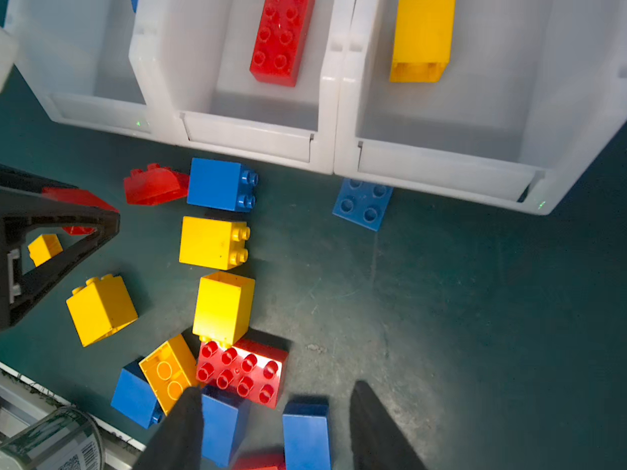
The horizontal offset in the image from the tool tip to the yellow block at [168, 368] is 7.4 cm left.
Getting the fingertips onto the yellow lego at [425, 12] requires moving 9.8 cm right, 9.6 cm up and 17.1 cm forward.
Lining my fingers up with the small blue square brick at [221, 182] takes a sideways move of 3.0 cm left.
